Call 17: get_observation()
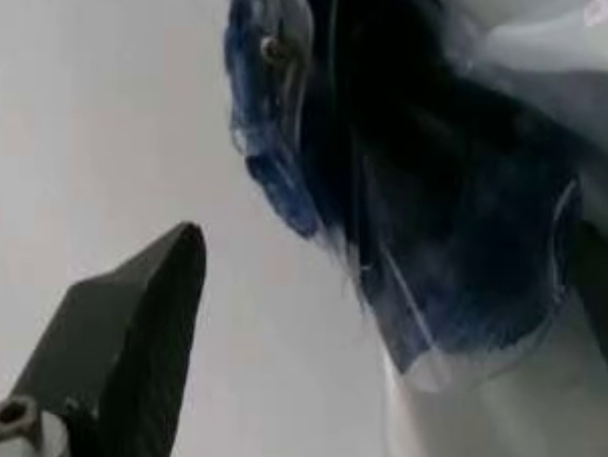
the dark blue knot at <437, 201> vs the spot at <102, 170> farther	The spot at <102, 170>
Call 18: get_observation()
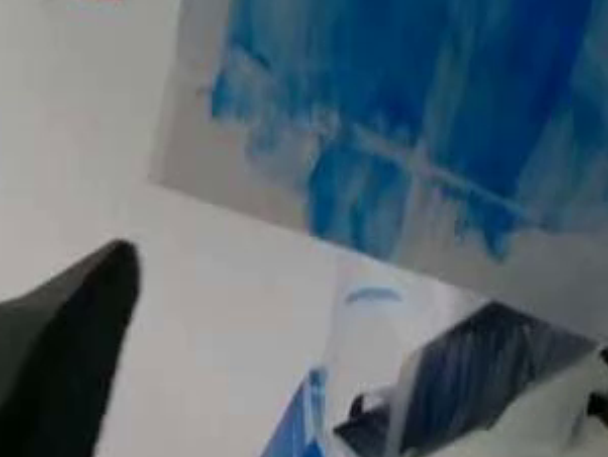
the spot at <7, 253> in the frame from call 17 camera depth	33 centimetres
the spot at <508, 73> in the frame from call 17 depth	13 centimetres
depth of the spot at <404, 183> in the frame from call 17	14 centimetres
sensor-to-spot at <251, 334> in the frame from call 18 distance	29 centimetres
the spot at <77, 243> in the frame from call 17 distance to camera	28 centimetres
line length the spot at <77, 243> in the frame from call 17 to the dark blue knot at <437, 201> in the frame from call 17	19 centimetres
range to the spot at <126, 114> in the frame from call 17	24 centimetres
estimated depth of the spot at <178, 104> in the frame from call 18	27 centimetres
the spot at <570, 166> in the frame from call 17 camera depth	13 centimetres
